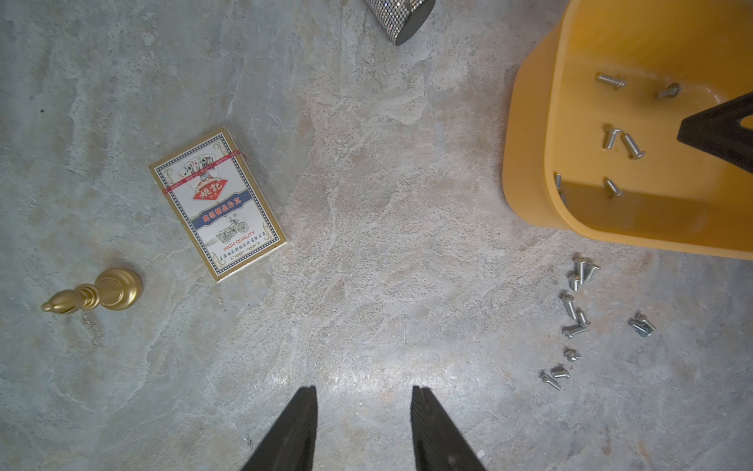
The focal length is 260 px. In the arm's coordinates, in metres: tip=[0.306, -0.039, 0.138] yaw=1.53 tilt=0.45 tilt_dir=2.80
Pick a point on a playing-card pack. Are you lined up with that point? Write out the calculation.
Playing-card pack: pixel (218, 204)
Spot straight below the gripper: (347, 302)
Gap right in the picture ≈ -0.090 m
Gap up in the picture ≈ 0.073 m
Picture right, in the arm's axes = (cos(yaw), sin(yaw)) = (cos(1.53), sin(1.53)) = (0.041, 0.999)
Picture up, in the arm's axes = (-sin(yaw), cos(yaw)) = (-0.999, 0.041)
Move = gap right * picture right + gap up * picture up = -0.090 * (0.041, 0.999) + 0.073 * (-0.999, 0.041) = (-0.077, -0.087) m
New position = tip + move = (0.306, -0.039) + (-0.077, -0.087) = (0.229, -0.126) m
Distance to move = sqrt((-0.077)^2 + (-0.087)^2) = 0.116 m
Lined up (within 0.02 m)? 0.116 >= 0.02, so no
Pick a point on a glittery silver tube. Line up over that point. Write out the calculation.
Glittery silver tube: pixel (401, 17)
Spot straight below the gripper: (347, 302)
Gap right in the picture ≈ 0.036 m
Gap up in the picture ≈ 0.193 m
Picture right, in the arm's axes = (cos(yaw), sin(yaw)) = (cos(1.53), sin(1.53)) = (0.041, 0.999)
Picture up, in the arm's axes = (-sin(yaw), cos(yaw)) = (-0.999, 0.041)
Move = gap right * picture right + gap up * picture up = 0.036 * (0.041, 0.999) + 0.193 * (-0.999, 0.041) = (-0.191, 0.044) m
New position = tip + move = (0.306, -0.039) + (-0.191, 0.044) = (0.115, 0.005) m
Distance to move = sqrt((-0.191)^2 + 0.044^2) = 0.196 m
Lined up before moving (within 0.02 m)? 0.196 >= 0.02, so no
